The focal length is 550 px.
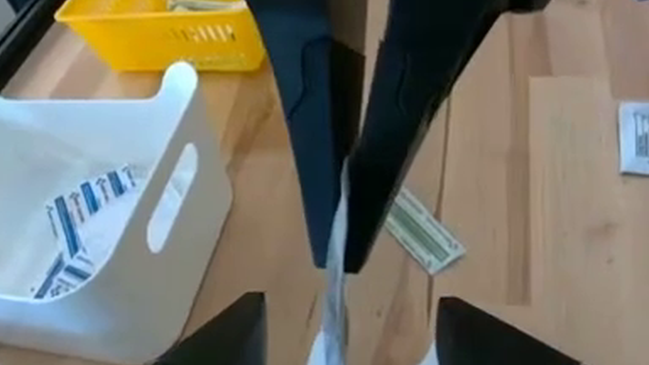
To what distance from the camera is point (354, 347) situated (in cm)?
24.5

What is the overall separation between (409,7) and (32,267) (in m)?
0.285

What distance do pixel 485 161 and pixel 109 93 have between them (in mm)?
278

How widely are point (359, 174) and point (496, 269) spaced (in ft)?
0.533

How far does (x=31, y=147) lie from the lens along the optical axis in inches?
13.64

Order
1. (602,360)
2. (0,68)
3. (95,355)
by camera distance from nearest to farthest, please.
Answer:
(602,360), (95,355), (0,68)

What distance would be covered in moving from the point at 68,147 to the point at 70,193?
30 mm

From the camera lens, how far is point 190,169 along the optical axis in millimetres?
273

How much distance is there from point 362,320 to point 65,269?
0.553 ft

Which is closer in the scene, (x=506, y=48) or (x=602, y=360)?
(x=602, y=360)

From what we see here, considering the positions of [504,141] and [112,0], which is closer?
[504,141]

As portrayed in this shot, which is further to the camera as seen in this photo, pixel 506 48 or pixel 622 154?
pixel 506 48

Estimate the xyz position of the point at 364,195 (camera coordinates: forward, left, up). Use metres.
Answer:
(0.120, -0.009, -0.003)

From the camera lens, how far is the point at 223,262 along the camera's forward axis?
29.0 cm

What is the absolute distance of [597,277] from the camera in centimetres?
24.6

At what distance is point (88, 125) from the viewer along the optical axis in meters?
0.325

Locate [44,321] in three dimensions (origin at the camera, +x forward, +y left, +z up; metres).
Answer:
(0.215, 0.114, -0.057)

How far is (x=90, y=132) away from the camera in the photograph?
1.077 feet

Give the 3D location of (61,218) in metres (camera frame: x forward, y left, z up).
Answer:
(0.323, 0.159, -0.022)

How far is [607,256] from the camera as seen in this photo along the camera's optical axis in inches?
9.95

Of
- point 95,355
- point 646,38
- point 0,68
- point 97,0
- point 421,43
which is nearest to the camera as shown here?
point 421,43

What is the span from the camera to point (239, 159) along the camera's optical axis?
33.9 centimetres

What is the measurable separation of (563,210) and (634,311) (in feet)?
0.193
